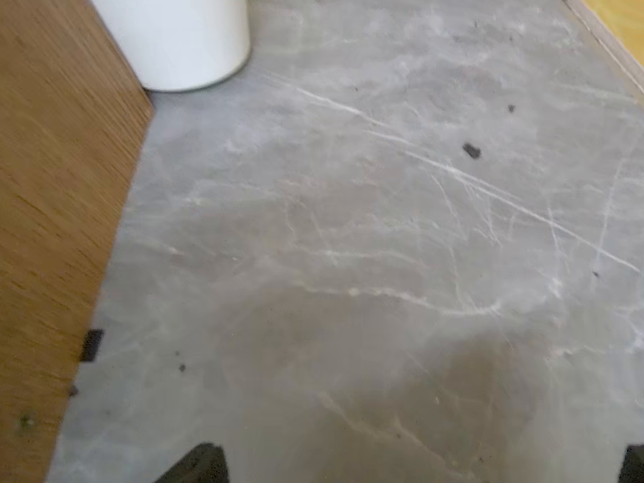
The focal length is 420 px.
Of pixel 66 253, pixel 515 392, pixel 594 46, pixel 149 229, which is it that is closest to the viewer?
pixel 515 392

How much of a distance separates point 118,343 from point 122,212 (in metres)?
0.054

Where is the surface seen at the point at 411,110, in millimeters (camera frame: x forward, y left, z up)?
(218, -49, 65)

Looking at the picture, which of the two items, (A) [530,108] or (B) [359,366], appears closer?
(B) [359,366]

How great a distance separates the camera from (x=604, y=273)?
0.167 metres

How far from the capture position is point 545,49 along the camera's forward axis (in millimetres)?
232

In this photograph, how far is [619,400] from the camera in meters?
0.145

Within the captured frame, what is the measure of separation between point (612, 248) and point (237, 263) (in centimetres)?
16.7

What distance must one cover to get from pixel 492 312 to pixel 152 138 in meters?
0.176

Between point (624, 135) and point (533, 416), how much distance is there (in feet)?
0.496

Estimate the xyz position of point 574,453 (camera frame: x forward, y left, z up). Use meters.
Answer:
(0.140, -0.091, -0.072)

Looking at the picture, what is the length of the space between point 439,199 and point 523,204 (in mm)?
41

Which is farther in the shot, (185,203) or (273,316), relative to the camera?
(185,203)

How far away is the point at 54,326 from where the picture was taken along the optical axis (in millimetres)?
168

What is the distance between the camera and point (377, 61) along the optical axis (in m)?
0.236

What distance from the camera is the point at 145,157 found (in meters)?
0.219

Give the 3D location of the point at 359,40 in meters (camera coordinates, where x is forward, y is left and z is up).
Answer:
(0.245, -0.024, 0.110)

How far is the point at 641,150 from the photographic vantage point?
0.632 ft

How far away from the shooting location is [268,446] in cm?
15.6

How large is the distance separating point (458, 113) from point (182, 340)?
0.533ft

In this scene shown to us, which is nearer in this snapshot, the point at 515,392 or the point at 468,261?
the point at 515,392

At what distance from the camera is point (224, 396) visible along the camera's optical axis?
0.545 ft

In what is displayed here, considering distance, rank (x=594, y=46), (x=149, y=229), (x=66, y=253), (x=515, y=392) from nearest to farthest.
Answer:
1. (x=515, y=392)
2. (x=66, y=253)
3. (x=149, y=229)
4. (x=594, y=46)
